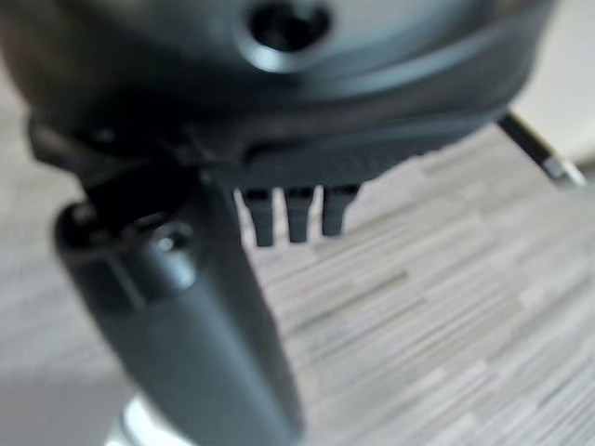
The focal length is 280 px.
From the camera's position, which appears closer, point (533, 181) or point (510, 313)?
point (510, 313)

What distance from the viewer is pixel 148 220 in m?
0.069

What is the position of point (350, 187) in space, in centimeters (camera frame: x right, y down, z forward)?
(2.1, -1.8, 11.4)

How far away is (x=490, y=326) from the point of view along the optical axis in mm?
633

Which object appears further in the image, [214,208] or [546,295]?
[546,295]

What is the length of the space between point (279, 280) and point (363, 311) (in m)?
0.194

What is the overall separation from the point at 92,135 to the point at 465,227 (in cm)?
82.4

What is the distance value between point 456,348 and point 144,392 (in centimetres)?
67.0

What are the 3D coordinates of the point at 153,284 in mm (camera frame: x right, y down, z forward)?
(-34, 12, 67)

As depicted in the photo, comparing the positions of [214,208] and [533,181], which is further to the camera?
[533,181]

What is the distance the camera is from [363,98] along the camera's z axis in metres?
0.053

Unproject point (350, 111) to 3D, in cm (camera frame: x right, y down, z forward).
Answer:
(1.0, -2.4, 5.5)

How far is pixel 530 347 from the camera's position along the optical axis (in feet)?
2.062

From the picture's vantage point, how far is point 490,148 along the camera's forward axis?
33.69 inches

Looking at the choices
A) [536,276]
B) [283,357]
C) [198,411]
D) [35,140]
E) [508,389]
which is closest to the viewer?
[35,140]

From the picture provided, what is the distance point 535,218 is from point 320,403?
0.754 meters

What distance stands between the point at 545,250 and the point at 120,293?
969 millimetres

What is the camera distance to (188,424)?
108mm

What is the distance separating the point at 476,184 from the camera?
31.17 inches

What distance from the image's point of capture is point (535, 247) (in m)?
0.738

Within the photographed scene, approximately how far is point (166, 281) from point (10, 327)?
25.49 inches

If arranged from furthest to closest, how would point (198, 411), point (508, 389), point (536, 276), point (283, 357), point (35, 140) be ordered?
point (536, 276) > point (508, 389) > point (283, 357) > point (198, 411) > point (35, 140)

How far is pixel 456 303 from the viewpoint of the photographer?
64.3 centimetres
